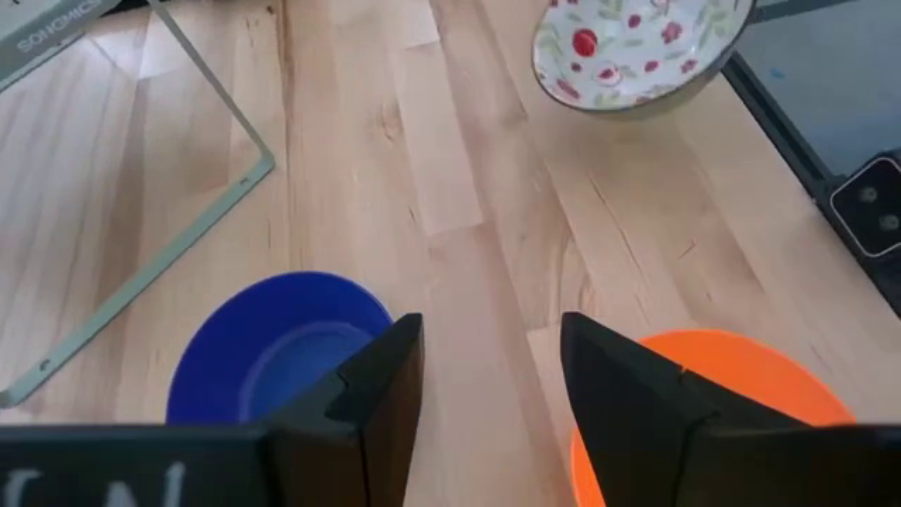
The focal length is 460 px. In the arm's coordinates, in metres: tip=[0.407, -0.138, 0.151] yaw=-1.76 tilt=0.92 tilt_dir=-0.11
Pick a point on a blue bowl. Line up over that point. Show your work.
Blue bowl: pixel (304, 317)
Spot straight below the gripper: (508, 450)
Gap right in the picture: about -0.114 m
Gap up in the picture: about 0.072 m
Picture right, in the arm's axes = (cos(yaw), sin(yaw)) = (cos(-1.76), sin(-1.76)) = (-0.188, -0.982)
Picture up, in the arm's axes = (-sin(yaw), cos(yaw)) = (0.982, -0.188)
Move = gap right * picture right + gap up * picture up = -0.114 * (-0.188, -0.982) + 0.072 * (0.982, -0.188) = (0.092, 0.098) m
Goal = tip + move = (0.407, -0.138) + (0.092, 0.098) = (0.499, -0.040) m
Length of the move = sqrt(0.092^2 + 0.098^2) = 0.134 m
Lined up to begin with (within 0.02 m)? 0.134 >= 0.02, so no
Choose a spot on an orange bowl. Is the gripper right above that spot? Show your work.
Orange bowl: pixel (724, 357)
Spot straight below the gripper: (508, 450)
Gap right in the picture: about 0.100 m
Gap up in the picture: about 0.029 m
Picture right, in the arm's axes = (cos(yaw), sin(yaw)) = (cos(-1.76), sin(-1.76)) = (-0.188, -0.982)
Picture up, in the arm's axes = (-sin(yaw), cos(yaw)) = (0.982, -0.188)
Move = gap right * picture right + gap up * picture up = 0.100 * (-0.188, -0.982) + 0.029 * (0.982, -0.188) = (0.010, -0.104) m
Goal = tip + move = (0.407, -0.138) + (0.010, -0.104) = (0.417, -0.242) m
Length of the move = sqrt(0.010^2 + (-0.104)^2) = 0.104 m
Lined up (within 0.02 m)? 0.104 >= 0.02, so no
